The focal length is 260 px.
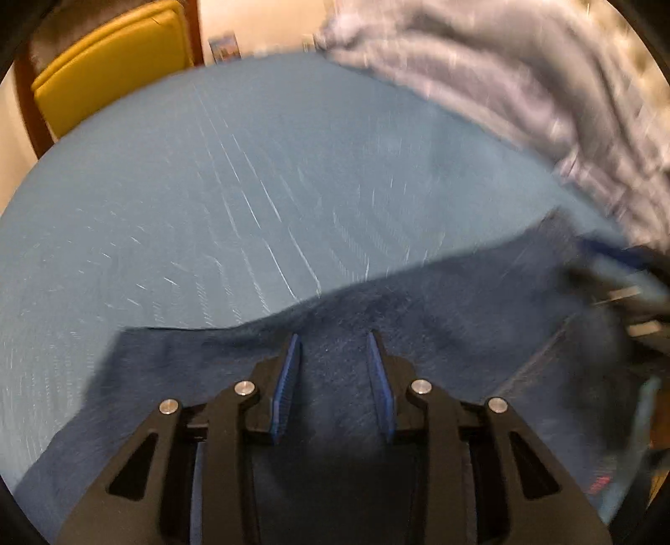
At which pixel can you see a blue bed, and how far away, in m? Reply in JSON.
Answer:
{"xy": [251, 189], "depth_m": 0.204}

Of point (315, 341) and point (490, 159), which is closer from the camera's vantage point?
point (315, 341)

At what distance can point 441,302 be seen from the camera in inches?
4.81

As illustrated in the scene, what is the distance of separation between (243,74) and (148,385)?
2.518 ft

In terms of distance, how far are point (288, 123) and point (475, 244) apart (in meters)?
0.261

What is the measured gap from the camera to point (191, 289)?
0.479 ft

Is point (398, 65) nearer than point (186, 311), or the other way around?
point (186, 311)

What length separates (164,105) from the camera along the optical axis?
0.410 meters

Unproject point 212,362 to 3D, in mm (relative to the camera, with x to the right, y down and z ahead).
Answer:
(-57, 40, 106)

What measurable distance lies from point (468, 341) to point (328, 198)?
146 millimetres

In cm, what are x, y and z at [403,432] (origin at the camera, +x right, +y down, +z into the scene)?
(1.8, 4.1, 5.8)

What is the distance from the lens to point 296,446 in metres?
0.086

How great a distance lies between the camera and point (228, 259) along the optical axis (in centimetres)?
16.0

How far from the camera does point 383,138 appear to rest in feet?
0.881

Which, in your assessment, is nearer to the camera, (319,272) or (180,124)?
(319,272)

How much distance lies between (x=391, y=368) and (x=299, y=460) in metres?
0.052

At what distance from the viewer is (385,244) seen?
0.565 feet

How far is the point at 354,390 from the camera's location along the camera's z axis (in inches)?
3.94
